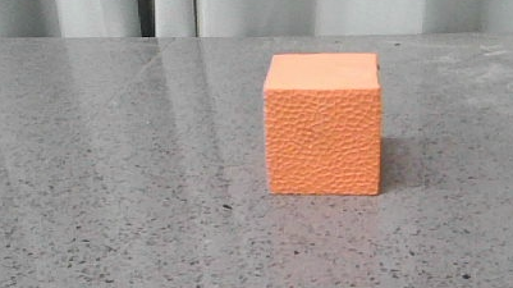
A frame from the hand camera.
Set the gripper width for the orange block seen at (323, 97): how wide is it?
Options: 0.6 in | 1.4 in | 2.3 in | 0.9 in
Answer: 2.3 in
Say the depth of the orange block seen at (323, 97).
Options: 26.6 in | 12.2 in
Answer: 12.2 in
